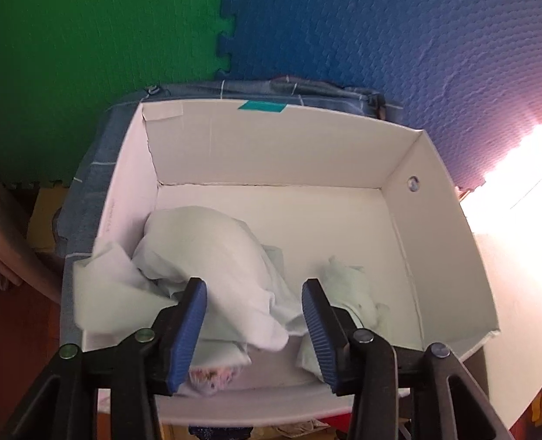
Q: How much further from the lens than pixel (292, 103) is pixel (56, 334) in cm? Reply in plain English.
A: That's about 12.9 cm.
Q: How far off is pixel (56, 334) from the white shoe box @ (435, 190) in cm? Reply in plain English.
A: Roughly 92.3 cm.
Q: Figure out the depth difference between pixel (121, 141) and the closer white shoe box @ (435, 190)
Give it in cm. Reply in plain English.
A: Pixel (121, 141) sits 6.0 cm further back.
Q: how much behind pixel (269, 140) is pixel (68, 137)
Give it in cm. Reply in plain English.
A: My estimate is 19.1 cm.
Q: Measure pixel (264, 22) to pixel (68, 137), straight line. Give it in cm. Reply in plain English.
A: They're about 47.1 cm apart.
